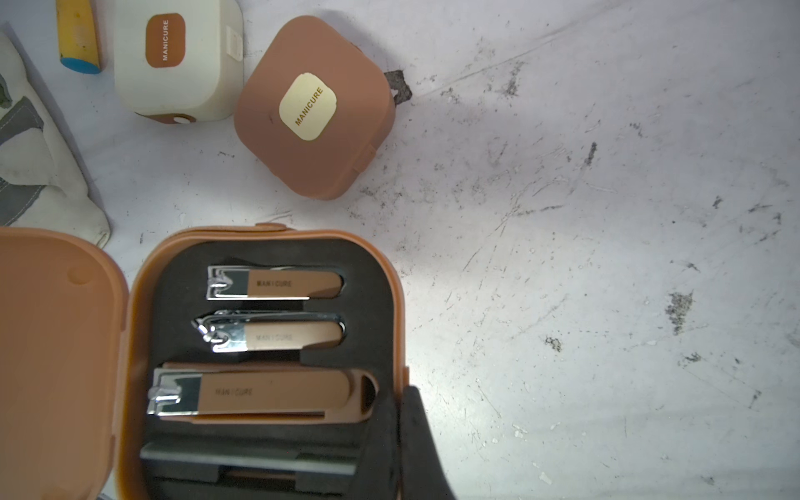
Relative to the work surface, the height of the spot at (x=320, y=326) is five inches.
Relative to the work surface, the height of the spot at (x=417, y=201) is zero inches.
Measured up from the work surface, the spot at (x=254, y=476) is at six inches.
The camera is nine inches above the work surface.
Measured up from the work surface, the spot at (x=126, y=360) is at six inches.
